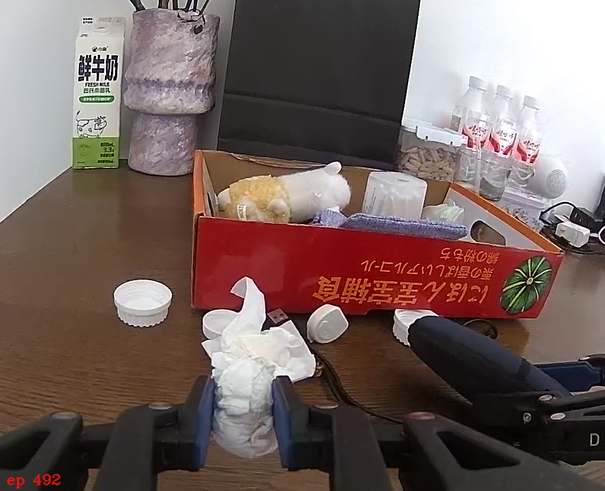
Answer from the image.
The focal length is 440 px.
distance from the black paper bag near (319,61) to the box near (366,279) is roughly 377 mm
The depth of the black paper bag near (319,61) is 573 mm.
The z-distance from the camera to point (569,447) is 157 mm.
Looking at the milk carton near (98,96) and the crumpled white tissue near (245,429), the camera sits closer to the crumpled white tissue.
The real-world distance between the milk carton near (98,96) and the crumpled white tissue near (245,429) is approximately 585 mm.
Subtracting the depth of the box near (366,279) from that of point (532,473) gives -256 mm.
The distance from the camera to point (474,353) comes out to 234 mm.
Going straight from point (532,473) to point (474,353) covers 180 mm.
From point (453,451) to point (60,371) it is 233 mm.
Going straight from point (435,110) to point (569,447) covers 663 mm.
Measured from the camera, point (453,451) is 84 mm away.
